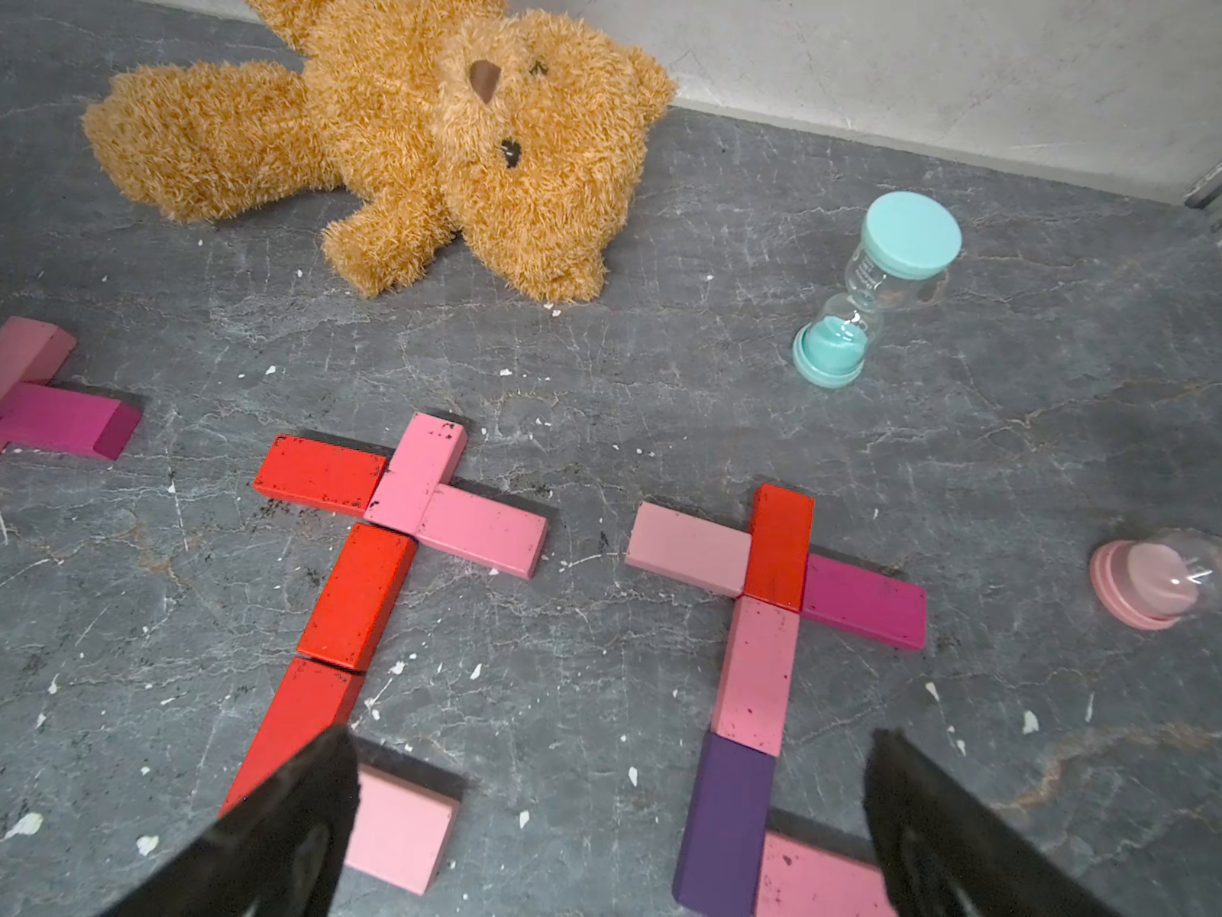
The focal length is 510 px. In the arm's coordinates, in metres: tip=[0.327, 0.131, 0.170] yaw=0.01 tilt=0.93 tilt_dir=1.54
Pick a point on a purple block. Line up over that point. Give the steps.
Purple block: at (730, 826)
Spot straight below the gripper: (601, 741)
Gap right in the picture ≈ 0.054 m
Gap up in the picture ≈ -0.030 m
Picture right, in the arm's axes = (cos(yaw), sin(yaw)) = (cos(0.01), sin(0.01)) = (1.000, 0.010)
Picture up, in the arm's axes = (-sin(yaw), cos(yaw)) = (-0.010, 1.000)
Move = gap right × picture right + gap up × picture up = 0.054 × (1.000, 0.010) + (-0.030) × (-0.010, 1.000) = (0.054, -0.029) m
New position = tip + move = (0.327, 0.131) + (0.054, -0.029) = (0.381, 0.102) m
Distance to move = √(0.054² + (-0.029)²) = 0.061 m
Lined up to begin with (within 0.02 m)? 0.061 ≥ 0.02, so no
